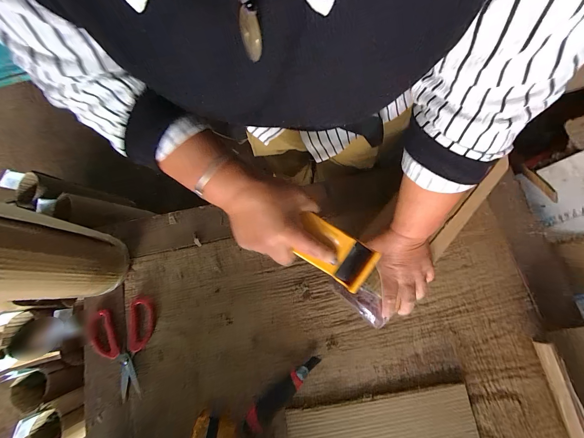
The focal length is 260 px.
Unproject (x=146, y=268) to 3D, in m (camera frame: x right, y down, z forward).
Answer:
(-0.311, 0.105, 0.546)

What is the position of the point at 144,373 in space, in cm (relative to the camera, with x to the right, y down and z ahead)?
(-27.9, 29.3, 48.5)

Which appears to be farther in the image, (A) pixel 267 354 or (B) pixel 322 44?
(A) pixel 267 354

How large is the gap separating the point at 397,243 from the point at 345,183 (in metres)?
0.27

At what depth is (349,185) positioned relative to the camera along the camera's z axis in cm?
62.8

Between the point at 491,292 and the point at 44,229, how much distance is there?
30.84 inches

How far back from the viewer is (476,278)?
526 millimetres

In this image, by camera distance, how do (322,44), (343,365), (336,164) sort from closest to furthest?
(322,44)
(343,365)
(336,164)

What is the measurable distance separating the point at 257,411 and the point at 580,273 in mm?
708

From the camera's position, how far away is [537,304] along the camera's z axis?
1.670 feet

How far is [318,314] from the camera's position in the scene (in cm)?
51.9

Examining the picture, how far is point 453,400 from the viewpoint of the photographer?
0.47 m

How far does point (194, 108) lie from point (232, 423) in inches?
19.94

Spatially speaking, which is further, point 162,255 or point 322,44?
point 162,255

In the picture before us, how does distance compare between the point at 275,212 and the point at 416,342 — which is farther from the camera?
the point at 416,342

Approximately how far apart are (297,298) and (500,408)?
16.24 inches

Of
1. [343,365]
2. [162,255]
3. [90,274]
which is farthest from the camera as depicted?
[162,255]

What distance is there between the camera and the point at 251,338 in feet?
1.67

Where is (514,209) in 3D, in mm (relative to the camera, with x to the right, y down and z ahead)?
(488, -22, 562)

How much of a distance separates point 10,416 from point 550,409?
5.856ft

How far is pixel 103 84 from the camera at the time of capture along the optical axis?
9.59 inches

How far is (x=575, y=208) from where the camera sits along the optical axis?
1.820 ft

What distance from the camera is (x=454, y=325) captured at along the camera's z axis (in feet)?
1.66
